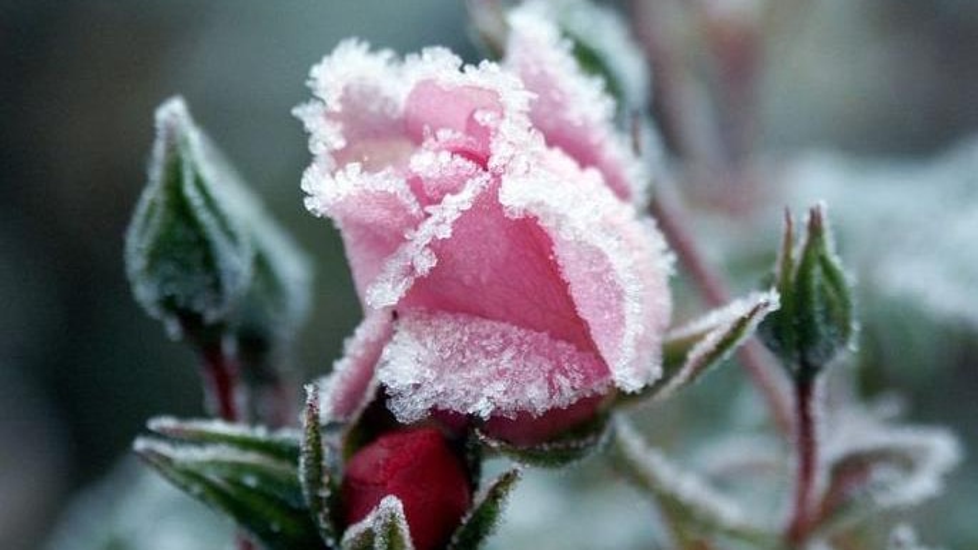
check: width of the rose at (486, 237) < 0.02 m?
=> No
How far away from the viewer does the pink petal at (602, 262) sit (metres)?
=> 0.192
